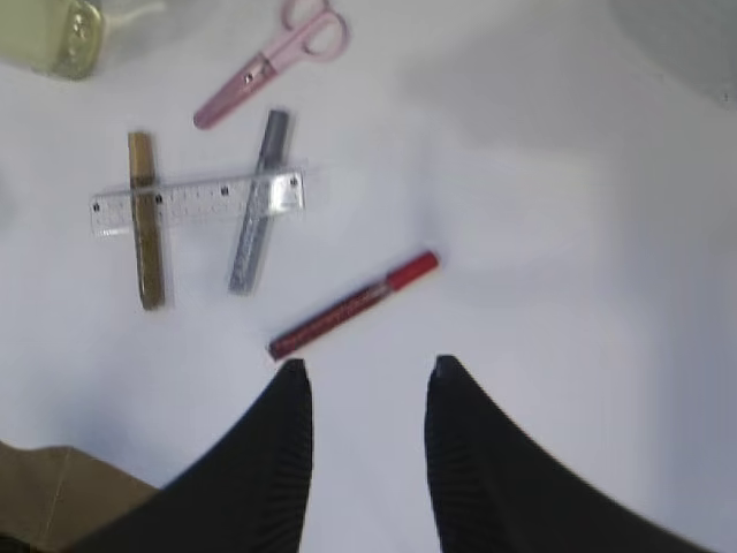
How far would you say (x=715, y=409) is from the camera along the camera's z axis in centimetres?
32.0

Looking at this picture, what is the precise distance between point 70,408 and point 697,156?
0.46 metres

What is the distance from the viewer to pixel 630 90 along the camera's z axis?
12.87 inches

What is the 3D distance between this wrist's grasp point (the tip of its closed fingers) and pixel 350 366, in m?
0.26

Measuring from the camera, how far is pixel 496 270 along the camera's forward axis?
34.9 cm

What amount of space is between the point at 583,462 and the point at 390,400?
4.75 inches

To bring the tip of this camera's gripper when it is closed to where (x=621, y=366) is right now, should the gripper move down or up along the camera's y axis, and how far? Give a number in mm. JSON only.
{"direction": "down", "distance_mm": 41}

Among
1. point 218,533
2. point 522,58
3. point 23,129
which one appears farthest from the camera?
point 23,129

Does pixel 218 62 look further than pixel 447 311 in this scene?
Yes

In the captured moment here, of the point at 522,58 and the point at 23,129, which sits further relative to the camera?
the point at 23,129

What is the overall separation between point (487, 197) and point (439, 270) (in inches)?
2.14

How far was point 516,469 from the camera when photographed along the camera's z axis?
7.7 cm

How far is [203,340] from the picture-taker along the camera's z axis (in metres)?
0.40

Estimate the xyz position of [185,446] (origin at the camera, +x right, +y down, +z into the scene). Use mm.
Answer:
(-133, 139, 410)

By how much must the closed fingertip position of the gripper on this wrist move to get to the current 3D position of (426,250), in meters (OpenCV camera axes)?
(0.037, -0.028, 0.239)

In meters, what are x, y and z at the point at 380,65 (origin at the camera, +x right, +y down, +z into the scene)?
(0.006, -0.122, 0.365)

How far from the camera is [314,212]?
379 mm

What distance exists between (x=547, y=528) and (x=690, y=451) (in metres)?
0.32

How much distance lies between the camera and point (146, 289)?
1.314ft

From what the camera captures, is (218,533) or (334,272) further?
(334,272)

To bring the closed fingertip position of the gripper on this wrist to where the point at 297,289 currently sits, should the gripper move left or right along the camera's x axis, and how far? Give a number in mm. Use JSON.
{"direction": "left", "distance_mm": 49}

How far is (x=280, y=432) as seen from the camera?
8.6 centimetres

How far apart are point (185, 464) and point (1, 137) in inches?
11.45

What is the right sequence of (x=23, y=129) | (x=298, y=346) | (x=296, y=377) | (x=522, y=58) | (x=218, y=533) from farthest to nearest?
(x=23, y=129) > (x=298, y=346) > (x=522, y=58) > (x=296, y=377) > (x=218, y=533)

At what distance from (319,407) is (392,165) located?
169 millimetres

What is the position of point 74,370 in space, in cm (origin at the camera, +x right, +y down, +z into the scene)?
(-22.6, 8.9, 43.4)

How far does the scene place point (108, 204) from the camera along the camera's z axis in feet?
1.33
